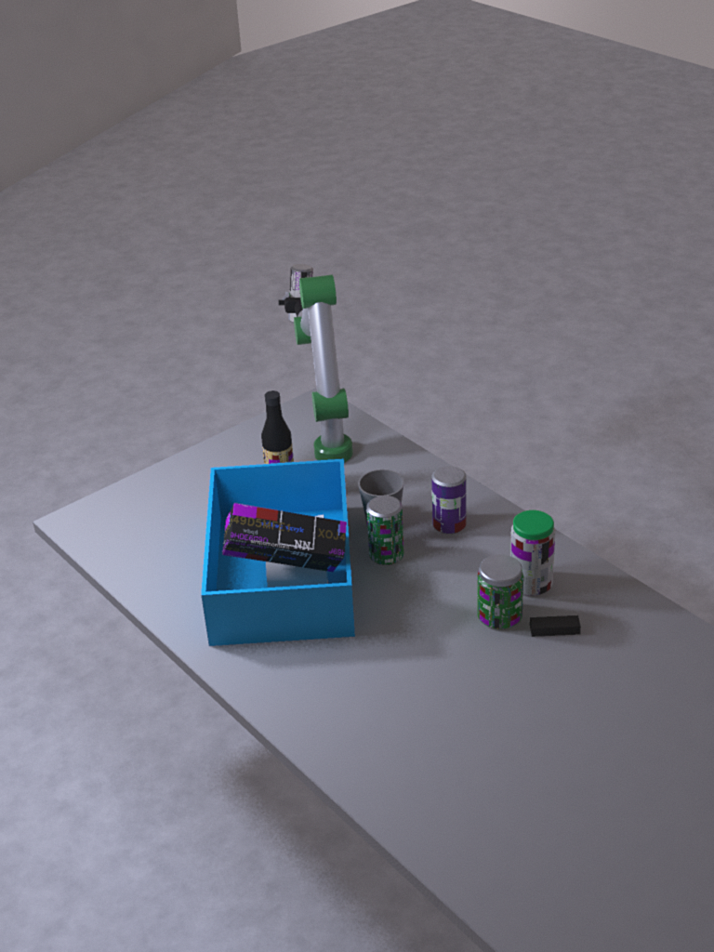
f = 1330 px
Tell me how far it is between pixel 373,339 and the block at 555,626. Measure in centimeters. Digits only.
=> 252
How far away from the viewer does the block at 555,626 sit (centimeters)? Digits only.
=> 234
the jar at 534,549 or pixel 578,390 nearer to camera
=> jar at 534,549
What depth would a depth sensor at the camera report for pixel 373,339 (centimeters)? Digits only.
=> 473
